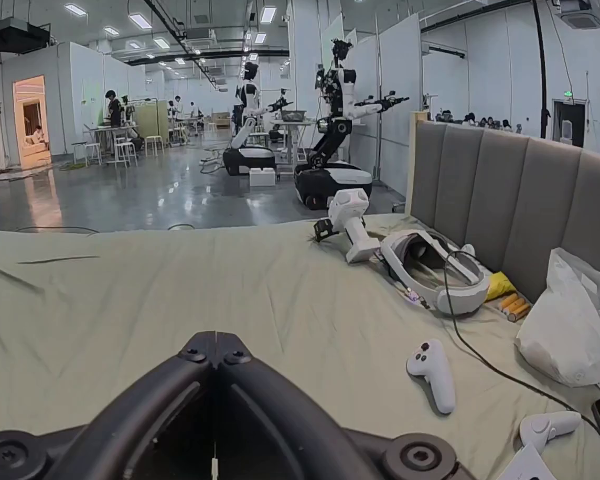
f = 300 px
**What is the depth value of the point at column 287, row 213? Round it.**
Depth: 102 in.

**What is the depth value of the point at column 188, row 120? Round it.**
Depth: 237 in.

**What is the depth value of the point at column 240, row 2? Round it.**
Depth: 230 in.

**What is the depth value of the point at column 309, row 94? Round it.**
Depth: 209 in.

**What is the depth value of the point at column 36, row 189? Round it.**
Depth: 124 in.

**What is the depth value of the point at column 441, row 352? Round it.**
Depth: 17 in.

